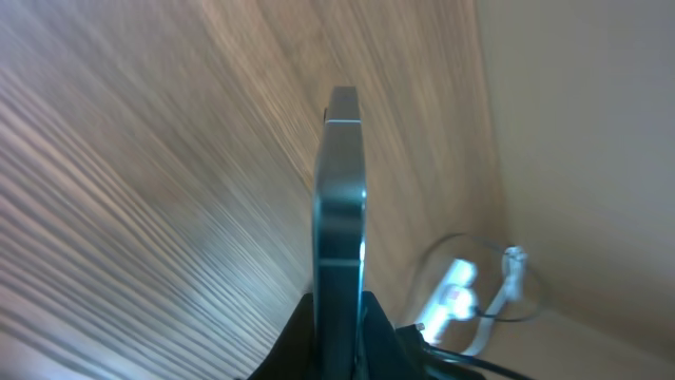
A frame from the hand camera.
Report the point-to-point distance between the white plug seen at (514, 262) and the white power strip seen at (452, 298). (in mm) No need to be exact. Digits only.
365

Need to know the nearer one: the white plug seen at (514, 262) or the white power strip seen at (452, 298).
white power strip

